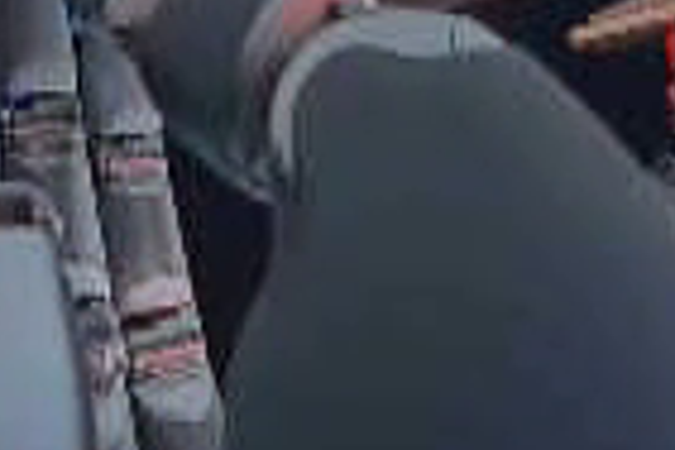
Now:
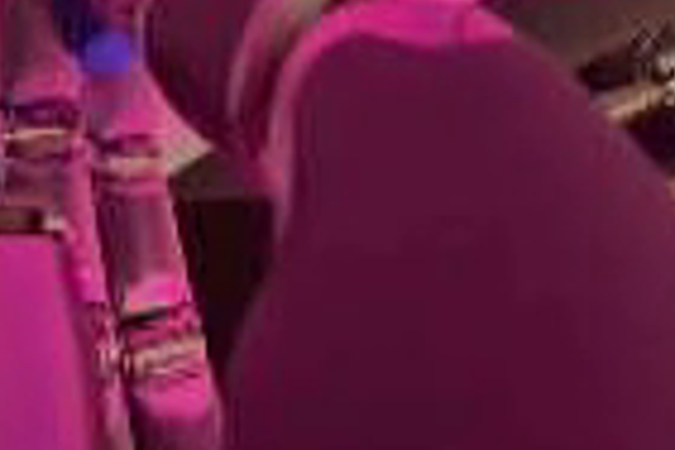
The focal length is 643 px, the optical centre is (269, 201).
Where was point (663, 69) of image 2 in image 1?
out of view
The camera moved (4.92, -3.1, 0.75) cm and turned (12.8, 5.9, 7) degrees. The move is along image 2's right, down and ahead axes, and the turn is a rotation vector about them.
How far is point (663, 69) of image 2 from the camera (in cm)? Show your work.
Same point in image 1: out of view, so can't triangulate
Depth by eye ≈ 146.8 cm
